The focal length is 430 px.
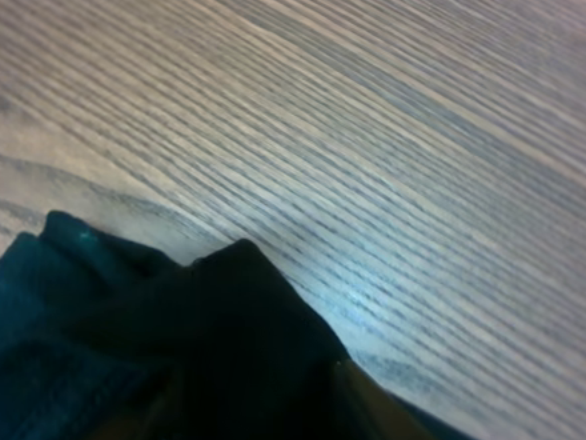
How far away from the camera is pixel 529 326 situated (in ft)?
0.528

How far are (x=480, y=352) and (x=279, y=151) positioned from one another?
0.102 metres

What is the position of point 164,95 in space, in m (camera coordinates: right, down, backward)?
(-0.050, -0.049, -0.165)

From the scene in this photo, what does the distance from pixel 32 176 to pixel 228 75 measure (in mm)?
84

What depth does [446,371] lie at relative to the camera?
0.154 m

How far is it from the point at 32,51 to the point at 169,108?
60mm

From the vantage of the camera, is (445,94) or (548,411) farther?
(445,94)

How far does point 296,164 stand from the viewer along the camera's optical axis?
6.47 inches

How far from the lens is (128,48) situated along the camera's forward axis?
0.167 metres

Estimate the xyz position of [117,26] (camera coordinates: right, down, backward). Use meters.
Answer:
(-0.071, -0.078, -0.169)

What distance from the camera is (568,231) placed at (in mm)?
171

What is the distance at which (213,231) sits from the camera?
0.509 ft

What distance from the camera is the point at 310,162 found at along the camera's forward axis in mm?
165

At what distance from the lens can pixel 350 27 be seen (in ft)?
0.593

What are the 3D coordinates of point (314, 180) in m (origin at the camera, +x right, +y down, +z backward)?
(0.008, -0.015, -0.164)

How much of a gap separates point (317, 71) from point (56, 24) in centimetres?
10.7

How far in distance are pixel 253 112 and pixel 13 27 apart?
0.103m

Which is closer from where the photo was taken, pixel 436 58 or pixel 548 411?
pixel 548 411

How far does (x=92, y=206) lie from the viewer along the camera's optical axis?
0.497 feet

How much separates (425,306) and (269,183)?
7.1cm

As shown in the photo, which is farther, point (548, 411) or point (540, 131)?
point (540, 131)
